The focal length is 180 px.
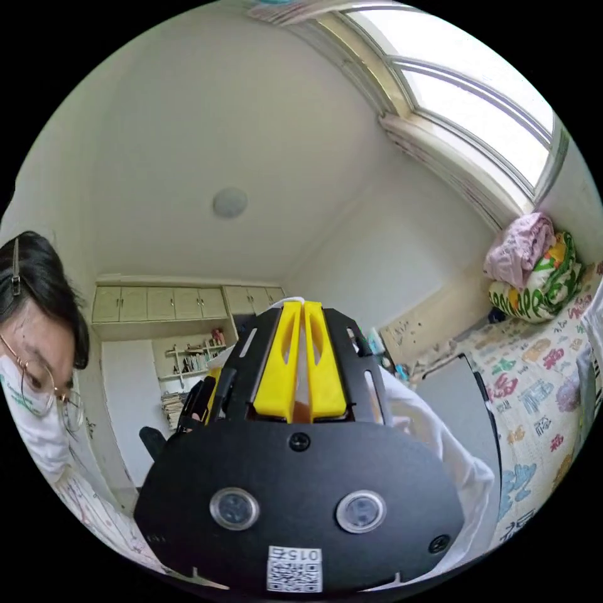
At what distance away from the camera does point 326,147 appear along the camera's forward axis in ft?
7.026

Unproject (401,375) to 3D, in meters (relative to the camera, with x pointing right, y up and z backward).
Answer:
(1.612, -1.082, -2.408)

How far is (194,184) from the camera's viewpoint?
197.2 centimetres

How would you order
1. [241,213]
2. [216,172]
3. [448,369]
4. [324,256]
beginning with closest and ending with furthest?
[448,369]
[216,172]
[241,213]
[324,256]

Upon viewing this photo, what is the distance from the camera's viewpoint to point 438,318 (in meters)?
2.540

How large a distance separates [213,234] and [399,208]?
3575 mm

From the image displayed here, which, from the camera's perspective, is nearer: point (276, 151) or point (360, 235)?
point (276, 151)

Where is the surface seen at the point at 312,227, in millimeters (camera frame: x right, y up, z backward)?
(288, 1770, -3716)

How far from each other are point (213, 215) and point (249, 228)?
75.7 cm

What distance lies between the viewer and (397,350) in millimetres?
3062

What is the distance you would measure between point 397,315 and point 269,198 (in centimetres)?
317.8

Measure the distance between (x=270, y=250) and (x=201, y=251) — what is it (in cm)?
150.1

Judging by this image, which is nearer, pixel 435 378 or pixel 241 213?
pixel 435 378

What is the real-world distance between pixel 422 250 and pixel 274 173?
284.3cm

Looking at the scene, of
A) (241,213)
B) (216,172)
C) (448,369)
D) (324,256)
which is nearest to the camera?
(448,369)

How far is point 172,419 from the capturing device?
2196 mm

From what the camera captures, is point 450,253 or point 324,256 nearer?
point 450,253

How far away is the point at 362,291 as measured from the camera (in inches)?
141.89

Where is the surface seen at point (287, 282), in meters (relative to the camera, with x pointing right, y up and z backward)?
(-0.365, 0.725, -5.247)

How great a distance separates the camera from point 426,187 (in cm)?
233.3

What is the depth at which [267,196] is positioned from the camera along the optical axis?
2.661 metres

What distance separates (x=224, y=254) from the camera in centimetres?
342.4

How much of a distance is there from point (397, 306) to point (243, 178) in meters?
3.496
